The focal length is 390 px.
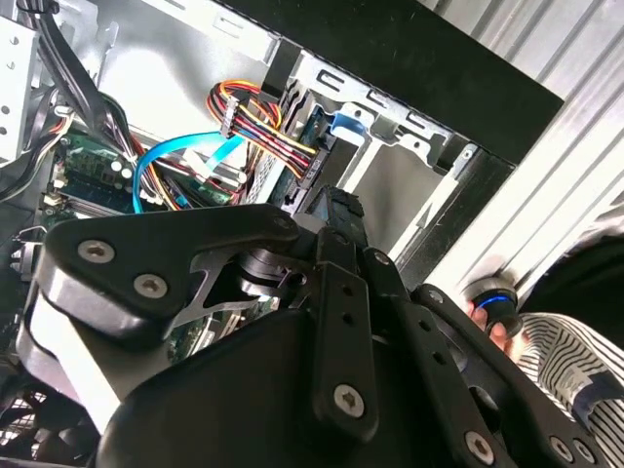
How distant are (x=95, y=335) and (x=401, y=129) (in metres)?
0.171

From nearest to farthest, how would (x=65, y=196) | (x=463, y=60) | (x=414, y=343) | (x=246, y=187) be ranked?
(x=414, y=343)
(x=463, y=60)
(x=246, y=187)
(x=65, y=196)

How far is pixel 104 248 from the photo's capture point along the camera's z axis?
0.074 m

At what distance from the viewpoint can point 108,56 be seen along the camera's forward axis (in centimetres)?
30.2

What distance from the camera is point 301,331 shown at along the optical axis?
0.274 ft

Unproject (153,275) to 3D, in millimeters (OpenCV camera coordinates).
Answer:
(-30, 8, 74)

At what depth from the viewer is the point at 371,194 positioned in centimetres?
32.6

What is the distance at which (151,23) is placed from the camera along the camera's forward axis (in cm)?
29.3

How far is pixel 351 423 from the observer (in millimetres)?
60

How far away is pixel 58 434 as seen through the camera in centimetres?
33.5

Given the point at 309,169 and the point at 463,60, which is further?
the point at 309,169

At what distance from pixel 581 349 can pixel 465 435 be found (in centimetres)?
77.1

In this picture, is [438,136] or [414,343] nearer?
[414,343]

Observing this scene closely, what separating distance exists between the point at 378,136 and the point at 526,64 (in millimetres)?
234

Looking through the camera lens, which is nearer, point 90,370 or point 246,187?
point 90,370

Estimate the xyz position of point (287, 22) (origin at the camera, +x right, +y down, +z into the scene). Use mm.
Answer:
(-9, -81, 149)

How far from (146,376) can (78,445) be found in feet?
1.168

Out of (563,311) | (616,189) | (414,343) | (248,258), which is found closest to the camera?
(414,343)

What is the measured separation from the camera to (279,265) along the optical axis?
0.109 metres

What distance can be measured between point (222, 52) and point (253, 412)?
30.9 centimetres

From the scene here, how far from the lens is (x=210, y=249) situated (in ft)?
0.295

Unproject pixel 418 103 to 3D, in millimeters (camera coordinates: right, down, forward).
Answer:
(48, -57, 170)

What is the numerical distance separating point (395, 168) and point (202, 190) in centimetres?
15.2
